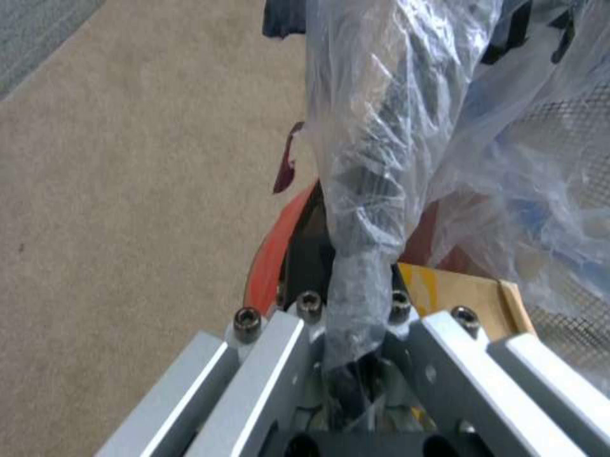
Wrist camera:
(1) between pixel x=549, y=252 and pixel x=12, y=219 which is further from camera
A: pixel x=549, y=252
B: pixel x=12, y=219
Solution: B
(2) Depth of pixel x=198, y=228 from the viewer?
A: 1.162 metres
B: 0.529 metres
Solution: B
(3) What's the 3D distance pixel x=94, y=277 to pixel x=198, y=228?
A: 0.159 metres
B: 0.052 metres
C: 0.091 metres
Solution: A
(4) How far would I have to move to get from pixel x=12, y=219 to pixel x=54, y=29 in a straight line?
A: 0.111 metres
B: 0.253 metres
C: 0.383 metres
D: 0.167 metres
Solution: C
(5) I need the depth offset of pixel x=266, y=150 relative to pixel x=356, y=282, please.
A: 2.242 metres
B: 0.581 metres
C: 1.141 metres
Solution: B
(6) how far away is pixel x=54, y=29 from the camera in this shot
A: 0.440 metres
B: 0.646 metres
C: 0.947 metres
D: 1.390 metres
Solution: B
